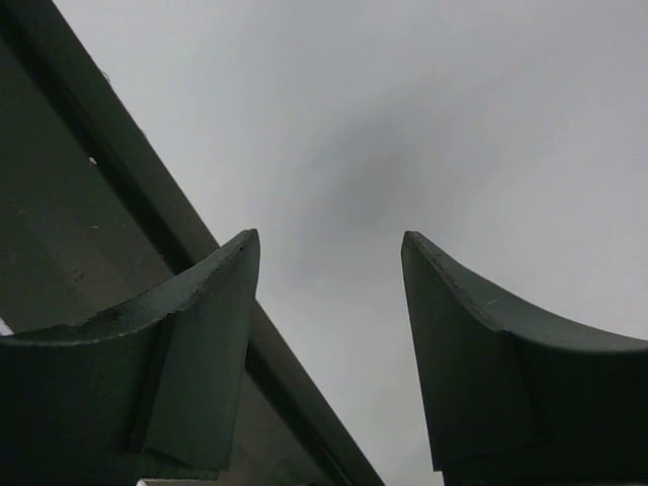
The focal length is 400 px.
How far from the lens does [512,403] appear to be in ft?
0.216

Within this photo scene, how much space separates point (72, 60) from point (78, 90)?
0.019 meters

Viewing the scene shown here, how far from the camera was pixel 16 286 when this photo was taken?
266 millimetres

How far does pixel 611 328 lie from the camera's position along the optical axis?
0.883 ft

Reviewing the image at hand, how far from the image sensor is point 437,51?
0.804ft

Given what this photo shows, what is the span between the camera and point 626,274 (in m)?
0.264

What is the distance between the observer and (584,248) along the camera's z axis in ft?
0.857

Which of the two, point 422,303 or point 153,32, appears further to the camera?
point 153,32

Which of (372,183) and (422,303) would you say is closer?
(422,303)

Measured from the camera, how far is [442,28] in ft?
0.798

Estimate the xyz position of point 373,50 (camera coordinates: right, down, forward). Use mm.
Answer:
(28, -122, 245)

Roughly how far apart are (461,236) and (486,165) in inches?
1.90

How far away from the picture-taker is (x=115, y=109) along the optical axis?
25.3 cm

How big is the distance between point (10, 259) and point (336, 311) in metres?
0.222

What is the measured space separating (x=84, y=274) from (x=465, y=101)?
27.5 centimetres

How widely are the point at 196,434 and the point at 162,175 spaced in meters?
0.206

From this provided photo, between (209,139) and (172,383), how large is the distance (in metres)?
0.207

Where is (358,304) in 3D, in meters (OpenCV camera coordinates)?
(0.020, 0.040, 0.268)

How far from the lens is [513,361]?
66 mm

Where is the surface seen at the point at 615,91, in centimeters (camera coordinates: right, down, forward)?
(18.1, -9.7, 24.8)
